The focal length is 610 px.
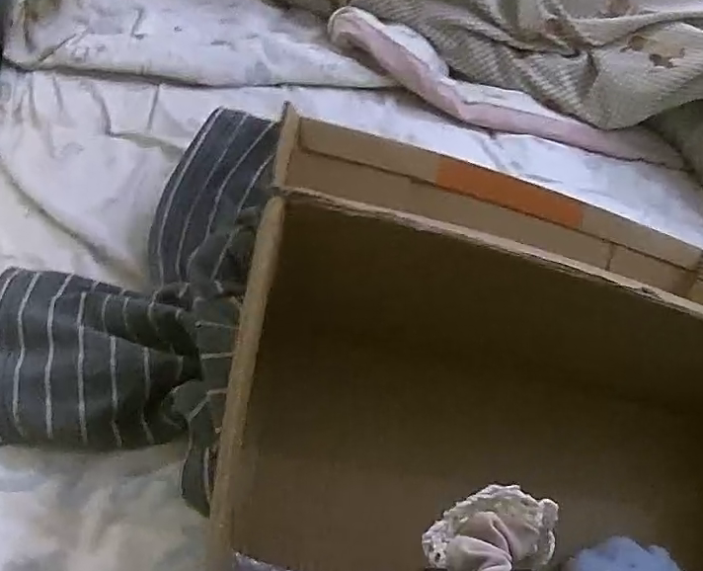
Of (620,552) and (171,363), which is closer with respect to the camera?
(620,552)

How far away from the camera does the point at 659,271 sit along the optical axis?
373 mm

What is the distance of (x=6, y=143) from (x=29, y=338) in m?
0.212

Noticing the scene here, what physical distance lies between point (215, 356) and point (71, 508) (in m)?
0.095

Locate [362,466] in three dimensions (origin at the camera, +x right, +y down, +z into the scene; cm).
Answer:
(0.4, 7.5, 24.6)

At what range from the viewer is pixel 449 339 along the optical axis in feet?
0.818

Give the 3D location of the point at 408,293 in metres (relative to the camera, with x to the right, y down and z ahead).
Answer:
(0.020, 0.003, 0.214)

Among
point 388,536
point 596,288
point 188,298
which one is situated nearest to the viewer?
point 596,288

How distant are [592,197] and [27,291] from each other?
493 millimetres

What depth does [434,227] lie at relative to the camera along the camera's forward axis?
0.578ft

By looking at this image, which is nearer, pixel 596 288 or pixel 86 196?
pixel 596 288

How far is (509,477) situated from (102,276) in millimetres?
243

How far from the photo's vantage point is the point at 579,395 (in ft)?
0.916

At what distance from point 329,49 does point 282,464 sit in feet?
1.541

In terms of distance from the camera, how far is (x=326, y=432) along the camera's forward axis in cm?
24.9

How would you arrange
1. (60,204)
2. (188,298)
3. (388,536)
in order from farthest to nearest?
1. (60,204)
2. (188,298)
3. (388,536)

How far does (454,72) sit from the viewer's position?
0.653m

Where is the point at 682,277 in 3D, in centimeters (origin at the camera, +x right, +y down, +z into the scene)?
(22.4, -1.4, 37.5)

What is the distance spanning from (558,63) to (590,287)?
526 mm

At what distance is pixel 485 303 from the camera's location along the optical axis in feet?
0.701

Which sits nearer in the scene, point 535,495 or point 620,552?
point 620,552

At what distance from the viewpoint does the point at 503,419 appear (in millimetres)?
267

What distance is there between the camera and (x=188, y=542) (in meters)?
0.240
